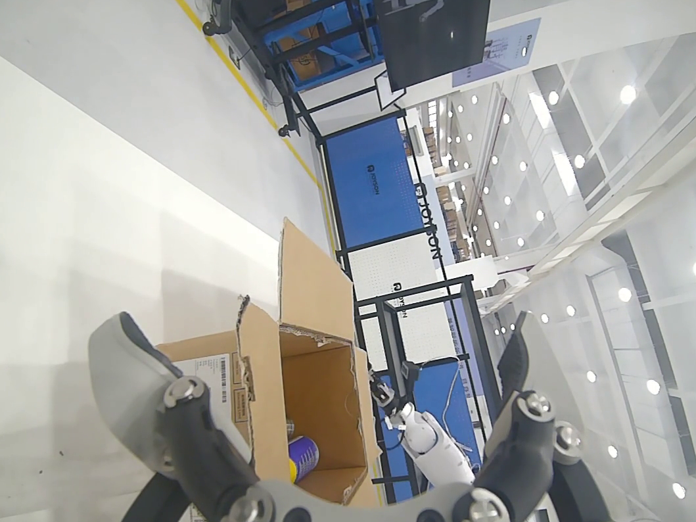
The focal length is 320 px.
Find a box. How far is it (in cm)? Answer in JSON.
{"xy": [303, 395], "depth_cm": 60.6}
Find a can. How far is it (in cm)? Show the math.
Pixel: (303, 456)
Edges: (301, 436), (307, 475)
Apparent size = √((307 - 301)² + (475 - 436)²) = 39 px
Actual size ≈ 6.3 cm
Distance = focal length × actual size / apparent size = 320 × 6.3 / 39 = 51.7 cm
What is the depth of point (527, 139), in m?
5.129
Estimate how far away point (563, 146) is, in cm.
479.4
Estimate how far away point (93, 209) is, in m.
0.320
